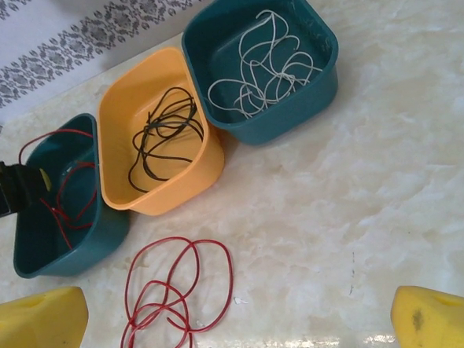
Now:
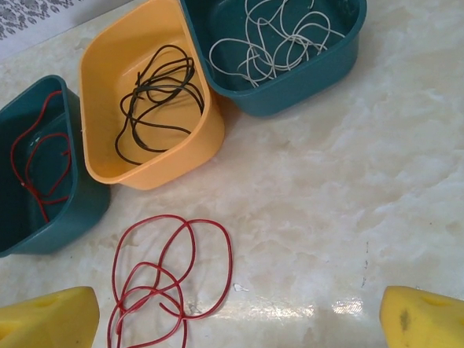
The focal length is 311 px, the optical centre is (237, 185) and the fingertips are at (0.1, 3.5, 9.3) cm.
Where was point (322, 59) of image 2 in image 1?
[305, 91]
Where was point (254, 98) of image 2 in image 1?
[247, 128]
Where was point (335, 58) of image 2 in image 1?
[316, 90]
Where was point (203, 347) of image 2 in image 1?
out of view
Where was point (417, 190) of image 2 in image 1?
[395, 203]
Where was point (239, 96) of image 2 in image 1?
[234, 127]
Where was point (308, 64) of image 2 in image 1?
[293, 96]
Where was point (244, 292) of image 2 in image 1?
[244, 304]
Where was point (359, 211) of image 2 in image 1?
[345, 225]
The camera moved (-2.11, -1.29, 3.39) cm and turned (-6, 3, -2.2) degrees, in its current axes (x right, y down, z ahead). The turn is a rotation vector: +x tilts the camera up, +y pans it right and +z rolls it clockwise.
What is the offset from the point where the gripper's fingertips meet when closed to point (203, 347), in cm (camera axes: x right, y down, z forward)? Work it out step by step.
Same point in image 1: out of view, so can't triangulate
Depth by eye ≈ 29.3 cm
Right of the camera ≈ -3.3 cm
Down from the camera ≈ 15.5 cm
Offset = (right, down, depth) − fingertips = (-3.3, 15.5, 29.3) − (0.1, 3.5, 9.3) = (-3.4, 12.0, 20.0) cm
Between the fingers? no
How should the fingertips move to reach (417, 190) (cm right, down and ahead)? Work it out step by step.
Same point in image 1: (395, 203)
Lens distortion: small
Without the rotation = (395, 203) rotated by (6, -3, 2.2) degrees = (375, 176)
Disparity in x = 375 − 417 = -42 px
Pixels from centre = 375 − 237 = 138 px
Depth = (focal length × move right − pixels from centre × move ahead) / disparity = (311 × (-2.11) − 138 × 3.39) / (-42) = (-656.21 − 467.82) / (-42) = -1124.03 / (-42) = 26.8 cm
Right of the camera ≈ 15.7 cm
Down from the camera ≈ 0.4 cm
Offset = (right, down, depth) − fingertips = (15.7, 0.4, 26.8) − (0.1, 3.5, 9.3) = (15.6, -3.1, 17.5) cm
Between the fingers? no
